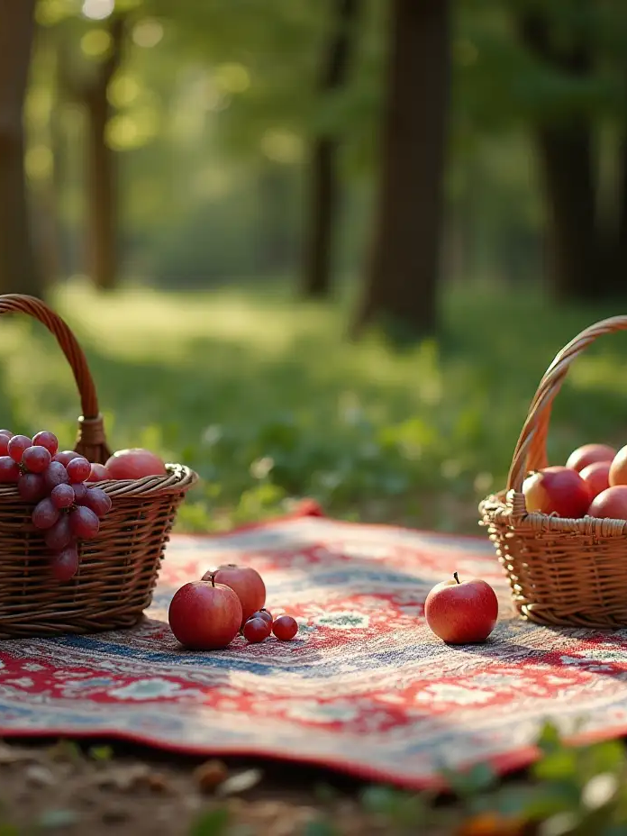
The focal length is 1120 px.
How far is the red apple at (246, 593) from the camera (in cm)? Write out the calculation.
Endpoints: (219, 565), (261, 609)
Real span ≈ 19.2 cm
Span in the image = √((261 − 219)² + (609 − 565)²) = 61 px
Distance from the camera = focal length × real span / span in the image = 1120 × 19.2 / 61 = 352.5 cm
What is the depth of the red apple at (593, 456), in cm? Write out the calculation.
Endpoints: (564, 465), (614, 448)
Real span ≈ 19.1 cm
Span in the image = √((614 − 564)² + (465 − 448)²) = 53 px
Distance from the camera = focal length × real span / span in the image = 1120 × 19.1 / 53 = 403.6 cm
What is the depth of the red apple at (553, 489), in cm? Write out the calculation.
Endpoints: (522, 492), (590, 492)
Real span ≈ 22.4 cm
Span in the image = 590 − 522 = 68 px
Distance from the camera = focal length × real span / span in the image = 1120 × 22.4 / 68 = 368.9 cm
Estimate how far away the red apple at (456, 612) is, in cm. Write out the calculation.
Endpoints: (424, 608), (498, 608)
Real span ≈ 22.6 cm
Span in the image = 498 − 424 = 74 px
Distance from the camera = focal length × real span / span in the image = 1120 × 22.6 / 74 = 342.1 cm
